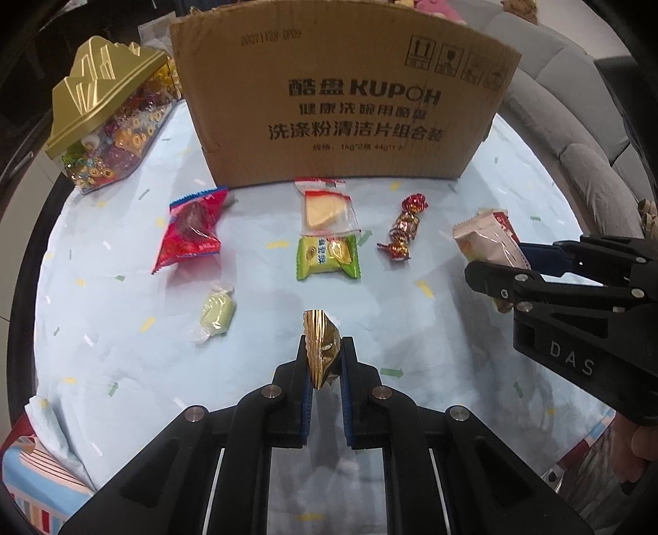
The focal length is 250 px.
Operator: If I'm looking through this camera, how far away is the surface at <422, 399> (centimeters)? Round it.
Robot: Approximately 14 centimeters.
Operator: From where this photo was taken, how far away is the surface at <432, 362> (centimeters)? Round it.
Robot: I'd estimate 15 centimeters.
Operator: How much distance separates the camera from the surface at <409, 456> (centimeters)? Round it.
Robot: About 5 centimeters.
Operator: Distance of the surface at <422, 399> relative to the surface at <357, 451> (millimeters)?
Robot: ~53 millimeters
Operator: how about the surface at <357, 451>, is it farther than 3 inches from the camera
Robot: yes
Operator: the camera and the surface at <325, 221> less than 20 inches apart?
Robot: yes
